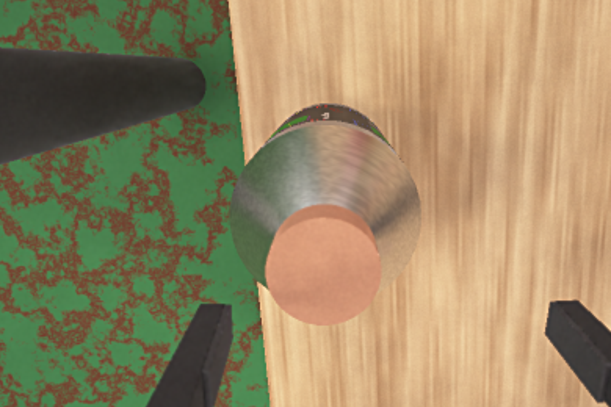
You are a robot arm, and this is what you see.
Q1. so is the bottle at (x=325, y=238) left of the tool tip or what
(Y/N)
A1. Y.

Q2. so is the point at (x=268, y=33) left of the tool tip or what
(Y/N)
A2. Y.

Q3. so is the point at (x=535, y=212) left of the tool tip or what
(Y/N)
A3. N.

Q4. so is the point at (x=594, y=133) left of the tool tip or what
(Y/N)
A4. N.

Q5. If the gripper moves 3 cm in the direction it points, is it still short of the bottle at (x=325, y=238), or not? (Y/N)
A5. N.

